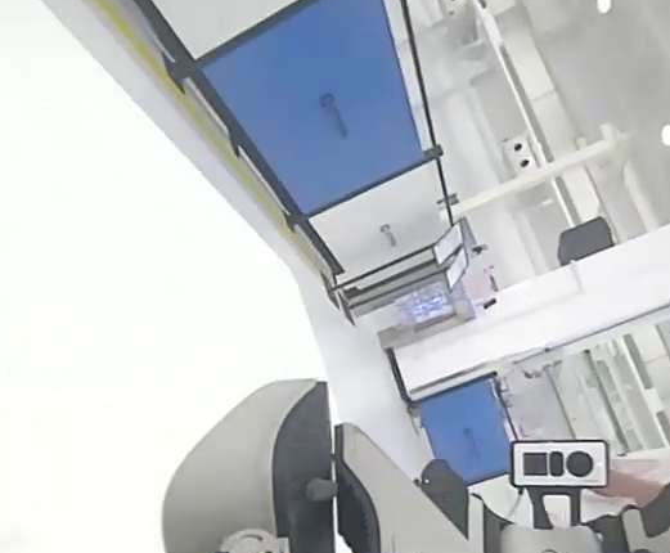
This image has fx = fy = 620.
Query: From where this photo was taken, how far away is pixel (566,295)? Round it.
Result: About 3.7 meters
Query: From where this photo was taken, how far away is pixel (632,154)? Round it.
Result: About 5.2 meters
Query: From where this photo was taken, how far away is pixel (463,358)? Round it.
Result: About 3.9 meters
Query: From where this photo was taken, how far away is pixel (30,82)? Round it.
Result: About 0.4 meters
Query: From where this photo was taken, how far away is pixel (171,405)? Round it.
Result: About 0.4 meters
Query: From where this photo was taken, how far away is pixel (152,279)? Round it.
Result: About 0.4 meters
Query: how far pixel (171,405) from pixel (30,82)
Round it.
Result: About 0.2 meters
